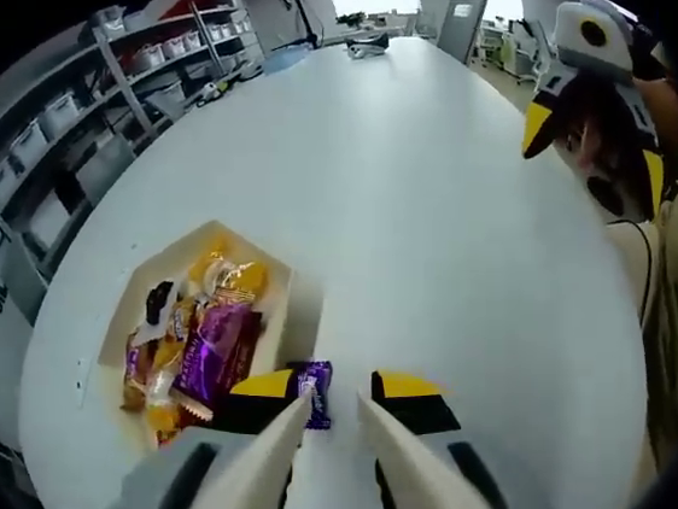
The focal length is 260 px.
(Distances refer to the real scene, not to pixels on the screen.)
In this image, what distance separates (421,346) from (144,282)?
0.25 metres

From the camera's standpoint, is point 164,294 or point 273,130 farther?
point 273,130

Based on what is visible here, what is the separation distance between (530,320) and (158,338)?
260 mm

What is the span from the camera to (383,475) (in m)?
0.06

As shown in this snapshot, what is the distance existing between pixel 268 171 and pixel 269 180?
0.072ft

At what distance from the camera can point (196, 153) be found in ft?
1.45

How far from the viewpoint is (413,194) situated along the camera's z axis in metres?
0.22

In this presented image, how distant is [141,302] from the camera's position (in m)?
0.19

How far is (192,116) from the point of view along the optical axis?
2.662 ft

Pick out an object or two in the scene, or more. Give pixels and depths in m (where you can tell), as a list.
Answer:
- white table [422,199]: 0.209 m
- small purple candy wrapper [315,390]
- container [278,317]

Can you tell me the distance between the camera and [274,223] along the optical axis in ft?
0.77

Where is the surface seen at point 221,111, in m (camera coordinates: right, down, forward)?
(-0.365, -0.453, 0.648)

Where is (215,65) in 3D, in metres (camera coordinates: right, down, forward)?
(-1.604, -2.518, 2.380)

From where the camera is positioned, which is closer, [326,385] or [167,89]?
[326,385]

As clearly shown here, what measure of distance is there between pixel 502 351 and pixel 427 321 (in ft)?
0.17

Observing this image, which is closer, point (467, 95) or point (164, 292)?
point (164, 292)

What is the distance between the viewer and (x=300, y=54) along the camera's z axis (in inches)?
39.78

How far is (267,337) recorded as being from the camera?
0.508ft
